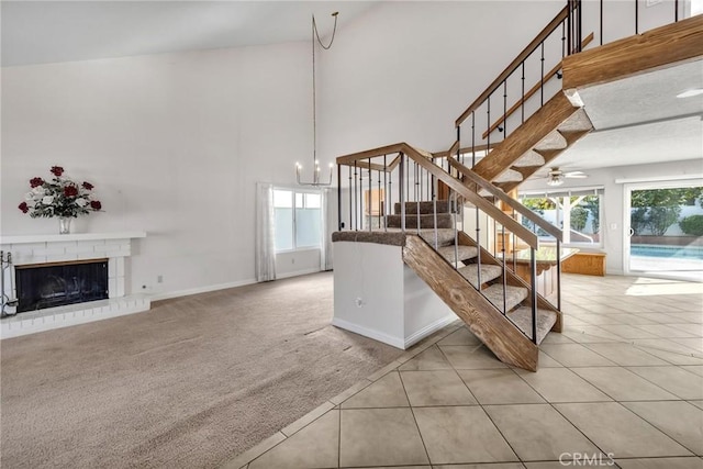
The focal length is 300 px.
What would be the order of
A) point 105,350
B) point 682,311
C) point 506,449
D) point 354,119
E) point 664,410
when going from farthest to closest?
point 354,119
point 682,311
point 105,350
point 664,410
point 506,449

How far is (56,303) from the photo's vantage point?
4.04 meters

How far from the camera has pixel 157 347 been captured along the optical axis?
304 cm

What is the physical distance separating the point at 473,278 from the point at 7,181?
18.7 feet

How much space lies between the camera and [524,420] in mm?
1826

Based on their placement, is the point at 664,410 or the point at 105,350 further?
the point at 105,350

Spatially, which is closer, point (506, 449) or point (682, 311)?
point (506, 449)

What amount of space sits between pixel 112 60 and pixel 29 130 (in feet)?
4.90

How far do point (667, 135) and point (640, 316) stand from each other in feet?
7.42

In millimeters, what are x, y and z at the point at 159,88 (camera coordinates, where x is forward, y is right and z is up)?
(4898, -3159, 2408)

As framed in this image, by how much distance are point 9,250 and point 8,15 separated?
2600 millimetres

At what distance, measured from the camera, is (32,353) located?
293 cm

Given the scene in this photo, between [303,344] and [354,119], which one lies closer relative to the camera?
[303,344]

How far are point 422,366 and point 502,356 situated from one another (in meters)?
0.69

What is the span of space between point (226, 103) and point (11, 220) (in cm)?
360

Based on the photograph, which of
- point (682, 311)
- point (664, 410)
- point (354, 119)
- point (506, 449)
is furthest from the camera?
point (354, 119)

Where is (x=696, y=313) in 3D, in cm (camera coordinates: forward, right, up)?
(376, 437, -100)

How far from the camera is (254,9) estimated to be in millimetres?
4867

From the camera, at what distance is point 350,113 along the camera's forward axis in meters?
7.17

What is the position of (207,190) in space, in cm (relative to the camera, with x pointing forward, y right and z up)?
(549, -267, 81)

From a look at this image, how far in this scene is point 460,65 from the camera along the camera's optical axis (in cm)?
540

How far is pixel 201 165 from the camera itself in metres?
5.41

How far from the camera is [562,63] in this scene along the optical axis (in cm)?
230
